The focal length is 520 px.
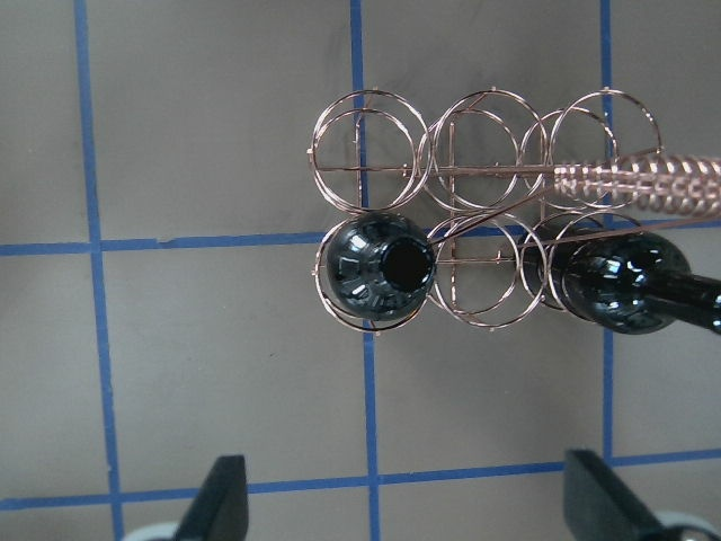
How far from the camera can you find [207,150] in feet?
1.543

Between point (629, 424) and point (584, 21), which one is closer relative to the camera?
point (584, 21)

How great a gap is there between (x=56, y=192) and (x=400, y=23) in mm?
345

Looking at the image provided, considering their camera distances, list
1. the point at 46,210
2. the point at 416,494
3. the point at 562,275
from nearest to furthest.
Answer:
the point at 562,275
the point at 46,210
the point at 416,494

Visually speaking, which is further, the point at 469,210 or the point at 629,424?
the point at 629,424

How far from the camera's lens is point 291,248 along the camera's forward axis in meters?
0.483

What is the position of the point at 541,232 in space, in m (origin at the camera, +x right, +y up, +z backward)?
(0.158, 0.031, -0.473)

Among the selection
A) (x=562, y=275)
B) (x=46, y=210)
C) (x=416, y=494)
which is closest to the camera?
(x=562, y=275)

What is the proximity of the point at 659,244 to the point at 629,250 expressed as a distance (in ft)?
0.064

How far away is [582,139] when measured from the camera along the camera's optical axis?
497 millimetres

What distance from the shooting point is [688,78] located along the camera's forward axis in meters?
0.501

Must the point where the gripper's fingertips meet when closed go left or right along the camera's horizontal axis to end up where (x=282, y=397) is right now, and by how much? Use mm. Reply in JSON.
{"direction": "left", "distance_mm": 91}

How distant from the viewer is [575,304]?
1.228 ft

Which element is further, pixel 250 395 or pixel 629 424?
pixel 629 424

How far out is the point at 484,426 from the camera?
0.512 metres

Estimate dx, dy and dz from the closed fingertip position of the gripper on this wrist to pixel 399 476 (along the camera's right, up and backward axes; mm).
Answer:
(21, -144, -349)

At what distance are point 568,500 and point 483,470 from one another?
1.319ft

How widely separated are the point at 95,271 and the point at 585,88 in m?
0.486

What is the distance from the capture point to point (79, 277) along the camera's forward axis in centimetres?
47.0

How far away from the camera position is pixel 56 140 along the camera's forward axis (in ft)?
1.507

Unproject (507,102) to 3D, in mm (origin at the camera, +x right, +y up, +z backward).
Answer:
(132, 155, -489)

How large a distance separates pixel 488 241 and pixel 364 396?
18.9 centimetres

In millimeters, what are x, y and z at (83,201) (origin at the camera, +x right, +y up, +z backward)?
(-254, 59, -465)

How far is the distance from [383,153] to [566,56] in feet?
0.643

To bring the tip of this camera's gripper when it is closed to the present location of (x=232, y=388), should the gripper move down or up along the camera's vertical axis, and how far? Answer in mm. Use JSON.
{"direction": "down", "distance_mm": 54}

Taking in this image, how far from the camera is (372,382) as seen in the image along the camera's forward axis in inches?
19.66

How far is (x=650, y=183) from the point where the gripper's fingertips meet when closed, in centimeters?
12.2
